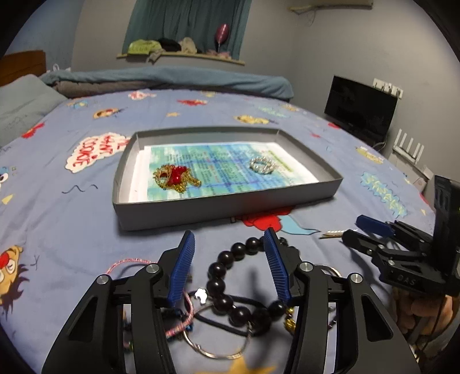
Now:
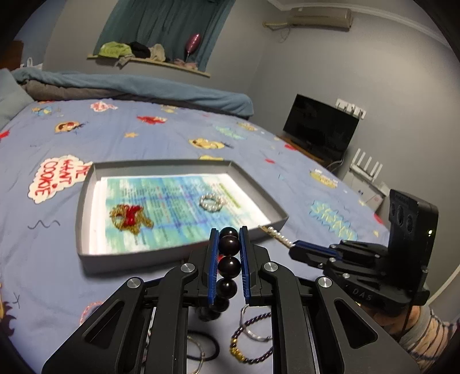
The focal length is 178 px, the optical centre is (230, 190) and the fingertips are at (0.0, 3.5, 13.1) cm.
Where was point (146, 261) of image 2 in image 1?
[191, 216]
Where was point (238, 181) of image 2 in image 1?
[288, 148]
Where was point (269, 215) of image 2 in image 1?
[322, 177]
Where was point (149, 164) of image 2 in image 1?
[194, 131]
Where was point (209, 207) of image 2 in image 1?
[260, 169]
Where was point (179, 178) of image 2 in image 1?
[226, 146]
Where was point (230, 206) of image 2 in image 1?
[281, 170]
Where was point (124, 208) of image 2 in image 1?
[169, 168]
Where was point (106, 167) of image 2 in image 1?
[150, 136]
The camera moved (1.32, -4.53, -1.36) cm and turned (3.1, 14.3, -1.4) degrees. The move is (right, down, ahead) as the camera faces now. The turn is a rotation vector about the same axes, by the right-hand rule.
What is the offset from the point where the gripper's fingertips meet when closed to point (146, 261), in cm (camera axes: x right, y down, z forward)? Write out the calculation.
Match in image 1: (191, 216)
Lens distortion: too large to triangulate
Estimated depth ≈ 16.0 cm
Right of the camera ≈ -8.8 cm
Down from the camera ≈ 7.4 cm
From the fingertips = (right, down, depth) - fingertips = (-8.8, 7.4, 16.0) - (0.0, 3.5, 13.1) = (-8.8, 3.9, 2.9) cm
Between the fingers? no
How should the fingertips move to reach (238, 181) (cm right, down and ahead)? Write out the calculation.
Match in image 1: (288, 148)
Lens distortion: too large to triangulate
Estimated depth ≈ 38.0 cm
Right of the camera = (x - centre x) * depth / focal length = (238 - 230) * 38.0 / 178 = 1.7 cm
Down from the camera = (y - centre y) * depth / focal length = (181 - 190) * 38.0 / 178 = -1.9 cm
From the fingertips = (right, down, depth) - fingertips = (1.7, -1.9, 38.0) - (0.0, 3.5, 13.1) = (1.7, -5.4, 24.9) cm
Between the fingers? no
